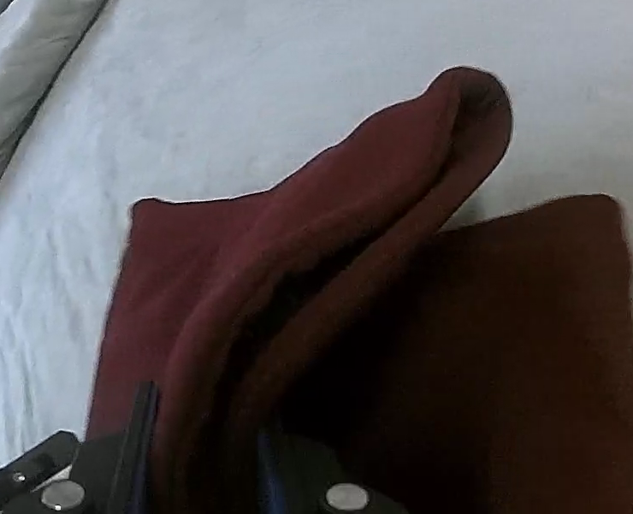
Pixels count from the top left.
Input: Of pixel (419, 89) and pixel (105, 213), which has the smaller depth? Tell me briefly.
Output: Pixel (419, 89), it seems.
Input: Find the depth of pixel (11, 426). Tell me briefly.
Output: Depth: 48.0 centimetres.
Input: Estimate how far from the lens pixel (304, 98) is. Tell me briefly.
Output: 39.8 centimetres from the camera.
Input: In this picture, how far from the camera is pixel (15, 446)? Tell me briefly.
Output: Approximately 46.0 centimetres.
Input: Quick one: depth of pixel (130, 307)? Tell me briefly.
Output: Depth: 33.7 centimetres.
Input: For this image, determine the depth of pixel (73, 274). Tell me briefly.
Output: Roughly 51.2 centimetres from the viewpoint.
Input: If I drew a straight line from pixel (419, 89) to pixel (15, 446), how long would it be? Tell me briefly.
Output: They're about 50.9 centimetres apart.
